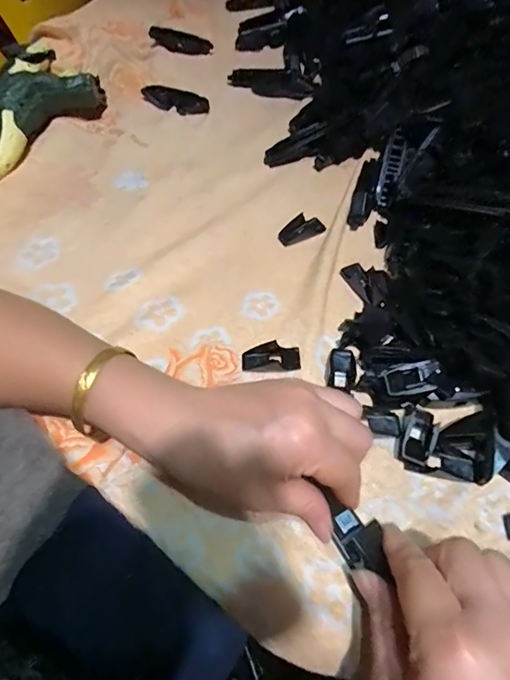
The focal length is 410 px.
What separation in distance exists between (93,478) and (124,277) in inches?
6.47

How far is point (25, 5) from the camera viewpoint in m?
1.703

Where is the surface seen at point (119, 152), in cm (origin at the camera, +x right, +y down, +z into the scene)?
(-14.4, -19.9, 44.0)

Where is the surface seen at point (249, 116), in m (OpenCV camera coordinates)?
(-0.006, -0.258, 0.479)

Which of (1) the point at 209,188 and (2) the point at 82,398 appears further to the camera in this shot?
(1) the point at 209,188

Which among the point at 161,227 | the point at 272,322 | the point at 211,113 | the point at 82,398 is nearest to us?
the point at 82,398

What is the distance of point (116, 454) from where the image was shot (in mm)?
271

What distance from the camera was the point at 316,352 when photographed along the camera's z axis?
30.4cm

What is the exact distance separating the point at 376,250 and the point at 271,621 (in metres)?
0.287

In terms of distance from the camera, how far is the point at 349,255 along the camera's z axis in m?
0.355

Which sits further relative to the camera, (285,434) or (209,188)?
(209,188)

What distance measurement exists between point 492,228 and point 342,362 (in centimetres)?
15.1

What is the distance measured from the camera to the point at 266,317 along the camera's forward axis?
329mm

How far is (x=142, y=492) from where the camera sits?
257mm

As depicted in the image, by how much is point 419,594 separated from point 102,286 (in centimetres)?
29.8

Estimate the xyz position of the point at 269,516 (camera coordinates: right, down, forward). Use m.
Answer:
(0.009, 0.105, 0.247)

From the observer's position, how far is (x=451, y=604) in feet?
0.539

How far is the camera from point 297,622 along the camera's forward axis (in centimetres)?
22.1

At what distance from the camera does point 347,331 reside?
1.002 ft

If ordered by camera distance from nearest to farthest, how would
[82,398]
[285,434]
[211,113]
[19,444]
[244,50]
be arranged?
[285,434] < [82,398] < [211,113] < [244,50] < [19,444]

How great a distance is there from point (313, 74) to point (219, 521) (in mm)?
514

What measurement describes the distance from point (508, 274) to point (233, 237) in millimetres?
220

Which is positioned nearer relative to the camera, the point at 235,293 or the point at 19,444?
the point at 235,293
